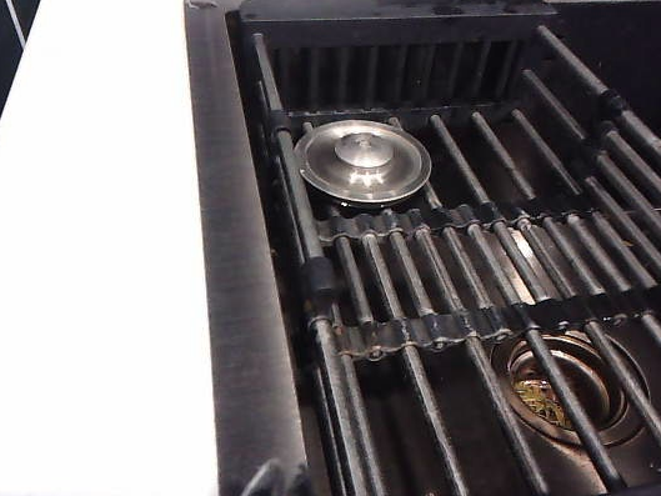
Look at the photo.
<question>Where in the image do you see an open drain, and how far from the camera (in centimeters)?</question>
<answer>589,384, 27.4 cm</answer>
<question>Give a pixel on a shiny round metal stopper, and its distance along the optical axis in centimeters.</question>
<answer>362,163, 34.5 cm</answer>
